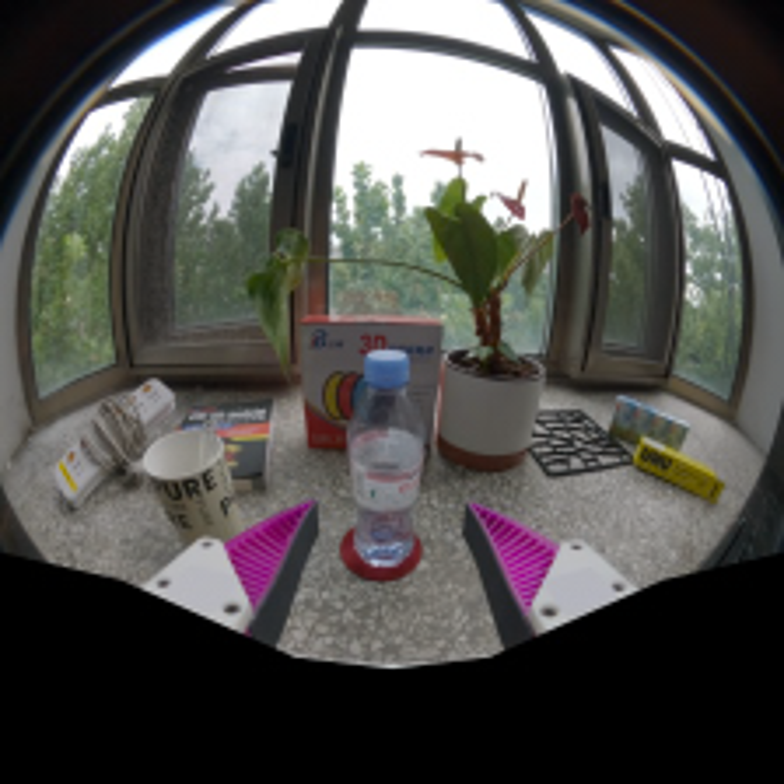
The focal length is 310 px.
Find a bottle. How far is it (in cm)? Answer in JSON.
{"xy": [386, 428], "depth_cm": 22.0}
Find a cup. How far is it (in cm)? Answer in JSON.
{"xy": [176, 456], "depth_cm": 24.4}
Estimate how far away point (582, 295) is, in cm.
70.1
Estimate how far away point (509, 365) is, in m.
0.447
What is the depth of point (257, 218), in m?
0.606
